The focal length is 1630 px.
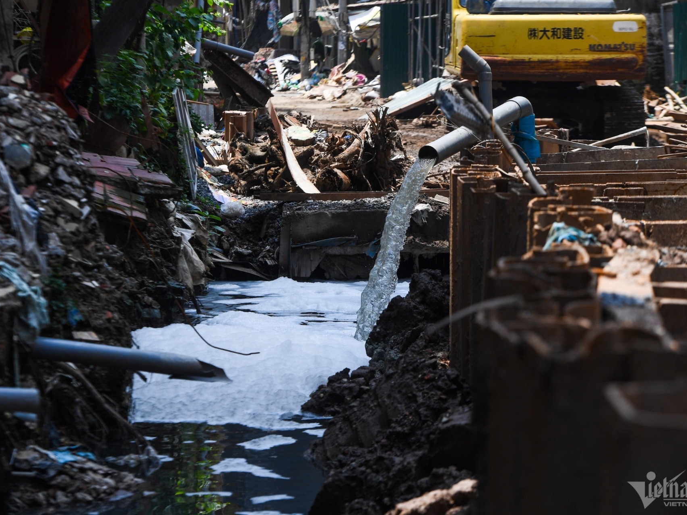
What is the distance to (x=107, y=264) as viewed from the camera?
13318mm

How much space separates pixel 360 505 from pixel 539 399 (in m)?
5.31

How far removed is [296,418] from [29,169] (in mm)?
2881

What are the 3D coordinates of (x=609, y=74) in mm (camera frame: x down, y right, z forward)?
(-2688, 3900, 23927)

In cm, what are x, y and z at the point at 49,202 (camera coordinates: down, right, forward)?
(-41, -222, 1232)

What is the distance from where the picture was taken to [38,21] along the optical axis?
17.2 metres

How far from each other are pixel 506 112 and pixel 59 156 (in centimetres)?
400

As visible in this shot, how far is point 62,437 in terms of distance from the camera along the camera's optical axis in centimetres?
1055

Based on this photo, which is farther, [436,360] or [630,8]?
[630,8]

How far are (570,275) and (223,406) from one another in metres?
9.19

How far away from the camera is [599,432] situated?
327 centimetres

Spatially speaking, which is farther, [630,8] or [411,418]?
[630,8]

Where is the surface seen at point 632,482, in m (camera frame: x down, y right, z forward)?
(0.45, 0.58, 3.30)

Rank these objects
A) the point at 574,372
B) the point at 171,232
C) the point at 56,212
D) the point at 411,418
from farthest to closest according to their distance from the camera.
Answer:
1. the point at 171,232
2. the point at 56,212
3. the point at 411,418
4. the point at 574,372

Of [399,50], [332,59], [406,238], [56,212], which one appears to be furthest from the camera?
[332,59]

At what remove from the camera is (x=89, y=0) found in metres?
17.1

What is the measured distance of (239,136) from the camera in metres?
33.7

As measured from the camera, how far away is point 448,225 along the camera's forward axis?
2390 cm

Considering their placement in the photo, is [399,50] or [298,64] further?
[298,64]

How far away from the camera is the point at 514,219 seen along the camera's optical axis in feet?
26.0

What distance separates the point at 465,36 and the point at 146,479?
559 inches

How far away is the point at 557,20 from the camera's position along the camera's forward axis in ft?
77.1

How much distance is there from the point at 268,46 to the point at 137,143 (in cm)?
5752
